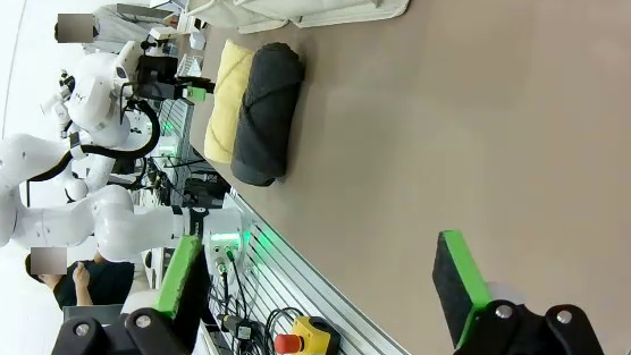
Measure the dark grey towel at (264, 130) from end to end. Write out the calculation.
Real span ≈ 21.0 cm
Opposite edges: (254, 185), (281, 43)
Span in the image = sqrt((281 - 254)^2 + (185 - 43)^2) = 145 px
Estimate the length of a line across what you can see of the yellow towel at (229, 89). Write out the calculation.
Real span ≈ 21.4 cm
Opposite edges: (216, 161), (238, 47)
Span in the image = sqrt((238 - 216)^2 + (161 - 47)^2) = 116 px
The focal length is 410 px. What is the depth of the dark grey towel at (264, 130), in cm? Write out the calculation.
Depth = focal length * real span / span in the image = 410 * 21.0 / 145 = 59.4 cm
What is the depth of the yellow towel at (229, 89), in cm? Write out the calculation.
Depth = focal length * real span / span in the image = 410 * 21.4 / 116 = 75.6 cm
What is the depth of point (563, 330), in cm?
8.3
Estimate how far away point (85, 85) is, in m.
0.69
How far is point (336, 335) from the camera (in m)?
0.68
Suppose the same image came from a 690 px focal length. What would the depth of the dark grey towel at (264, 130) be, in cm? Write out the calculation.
Depth = focal length * real span / span in the image = 690 * 21.0 / 145 = 99.9 cm
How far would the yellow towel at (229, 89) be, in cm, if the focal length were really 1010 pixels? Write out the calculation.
Depth = focal length * real span / span in the image = 1010 * 21.4 / 116 = 186.3 cm
